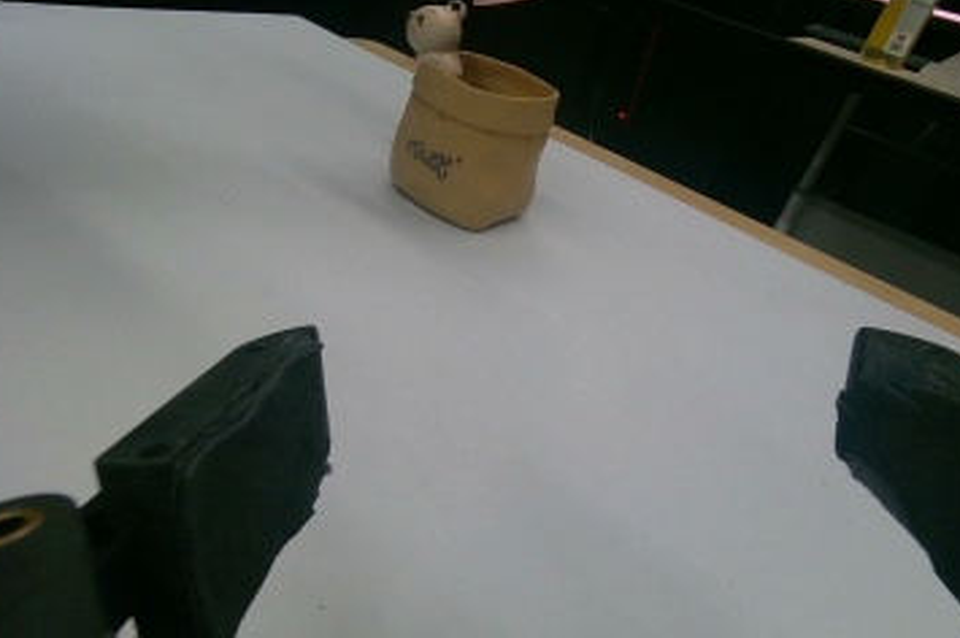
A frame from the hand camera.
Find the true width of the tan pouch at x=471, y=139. 7.5 cm.
